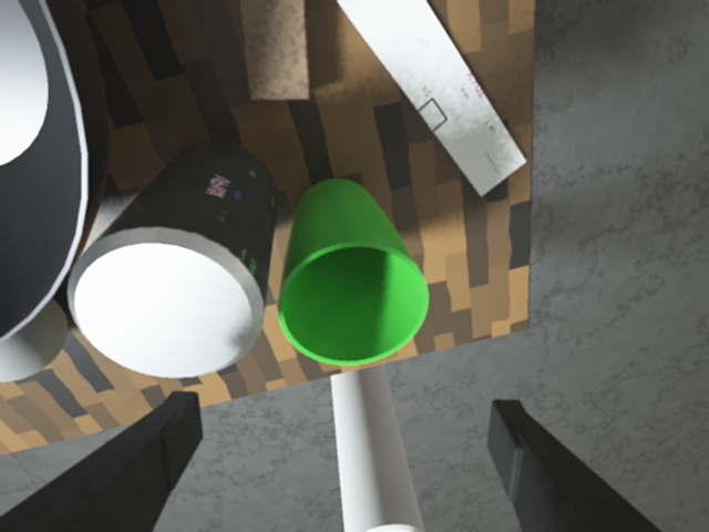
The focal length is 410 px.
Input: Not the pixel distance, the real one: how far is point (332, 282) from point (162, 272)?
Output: 12.4 cm.
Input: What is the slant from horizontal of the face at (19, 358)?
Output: 37°.
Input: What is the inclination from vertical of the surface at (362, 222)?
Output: 3°.
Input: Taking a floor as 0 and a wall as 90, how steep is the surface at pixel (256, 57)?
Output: 0°.
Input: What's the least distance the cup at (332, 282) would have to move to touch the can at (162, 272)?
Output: 0.5 cm.
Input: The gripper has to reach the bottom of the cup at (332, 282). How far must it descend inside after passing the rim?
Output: 9.7 cm.
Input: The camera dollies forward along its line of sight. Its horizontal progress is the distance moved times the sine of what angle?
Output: 31°.
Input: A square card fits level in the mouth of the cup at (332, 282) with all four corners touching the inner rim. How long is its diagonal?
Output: 6.2 cm.
